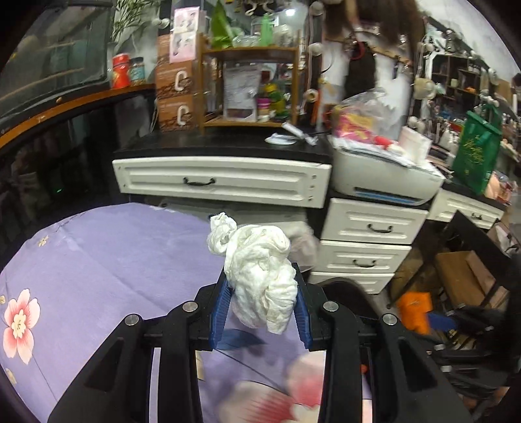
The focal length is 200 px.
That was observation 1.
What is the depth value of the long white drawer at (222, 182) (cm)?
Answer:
60.6 cm
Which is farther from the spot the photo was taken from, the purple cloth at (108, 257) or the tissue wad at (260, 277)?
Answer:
The purple cloth
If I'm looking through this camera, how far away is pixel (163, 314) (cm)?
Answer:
18.8 cm
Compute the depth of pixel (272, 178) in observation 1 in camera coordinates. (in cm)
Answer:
58.0 cm
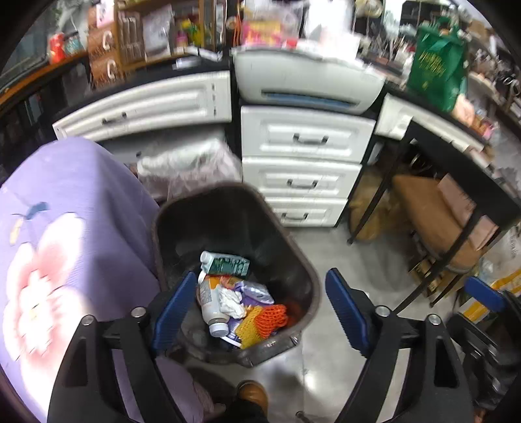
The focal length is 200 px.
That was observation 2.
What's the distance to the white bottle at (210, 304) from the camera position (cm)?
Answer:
38.9 cm
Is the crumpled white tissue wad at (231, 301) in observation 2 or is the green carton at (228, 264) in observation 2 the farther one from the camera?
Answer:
The green carton
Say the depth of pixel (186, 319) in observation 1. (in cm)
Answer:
6.8 cm
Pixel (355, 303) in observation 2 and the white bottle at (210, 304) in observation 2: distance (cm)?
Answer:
37.6 cm
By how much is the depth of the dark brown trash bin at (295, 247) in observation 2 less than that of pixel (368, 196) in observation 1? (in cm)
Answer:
27.3 cm
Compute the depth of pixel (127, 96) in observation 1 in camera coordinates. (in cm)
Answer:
65.1 cm
